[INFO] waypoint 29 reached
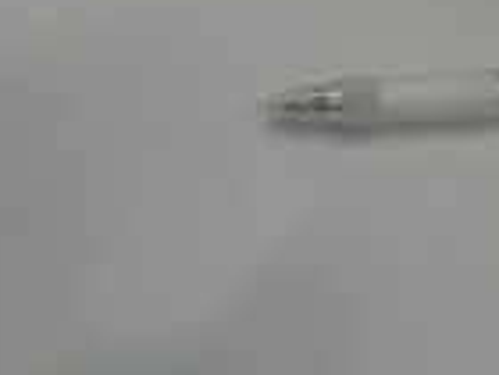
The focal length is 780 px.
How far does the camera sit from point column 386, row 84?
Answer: Around 18.9 centimetres
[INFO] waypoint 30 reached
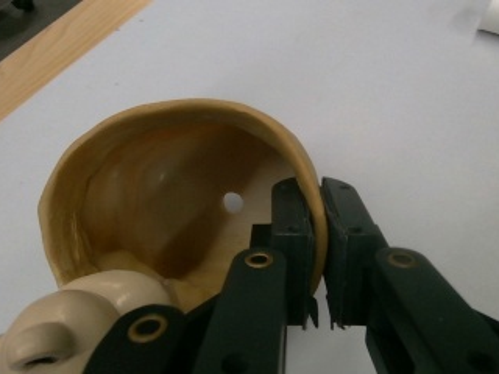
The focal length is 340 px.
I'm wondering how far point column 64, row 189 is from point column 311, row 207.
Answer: Around 8.2 centimetres
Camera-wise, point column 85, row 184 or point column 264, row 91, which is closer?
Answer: Point column 85, row 184
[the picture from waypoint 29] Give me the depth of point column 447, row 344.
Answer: Around 15.6 centimetres
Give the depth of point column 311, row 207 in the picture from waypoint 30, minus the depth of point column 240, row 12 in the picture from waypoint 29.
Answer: -11.1 centimetres
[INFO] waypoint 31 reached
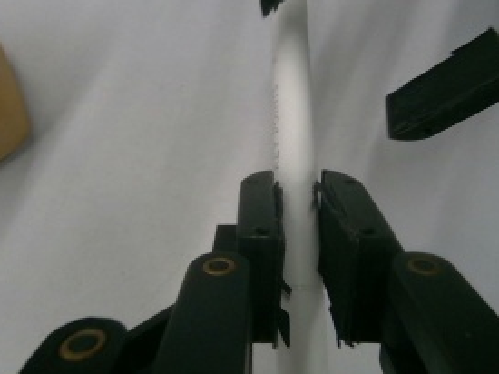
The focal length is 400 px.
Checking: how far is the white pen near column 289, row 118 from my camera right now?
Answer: Around 9.3 centimetres
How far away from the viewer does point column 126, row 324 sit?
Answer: Around 16.6 centimetres
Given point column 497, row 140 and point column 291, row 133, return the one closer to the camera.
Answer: Point column 291, row 133
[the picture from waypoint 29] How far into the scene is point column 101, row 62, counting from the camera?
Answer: Around 18.3 centimetres
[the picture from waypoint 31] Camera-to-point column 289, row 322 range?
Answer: Around 8.6 centimetres
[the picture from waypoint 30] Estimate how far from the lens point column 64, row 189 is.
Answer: Around 11.7 centimetres
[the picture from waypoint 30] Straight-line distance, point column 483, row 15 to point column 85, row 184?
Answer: Around 23.7 centimetres
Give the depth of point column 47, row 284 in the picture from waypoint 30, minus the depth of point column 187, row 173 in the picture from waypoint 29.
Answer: 3.5 centimetres
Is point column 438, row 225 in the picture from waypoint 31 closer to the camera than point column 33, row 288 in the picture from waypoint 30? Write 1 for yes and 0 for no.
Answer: 1
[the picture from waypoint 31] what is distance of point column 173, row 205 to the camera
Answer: Around 17.4 centimetres
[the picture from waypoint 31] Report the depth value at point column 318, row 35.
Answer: Around 19.0 centimetres
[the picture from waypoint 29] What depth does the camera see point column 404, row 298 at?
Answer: Around 16.0 centimetres
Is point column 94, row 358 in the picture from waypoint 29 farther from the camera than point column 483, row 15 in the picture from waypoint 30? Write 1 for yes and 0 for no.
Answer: 0
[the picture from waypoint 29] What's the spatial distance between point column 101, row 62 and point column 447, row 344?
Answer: Around 9.9 centimetres
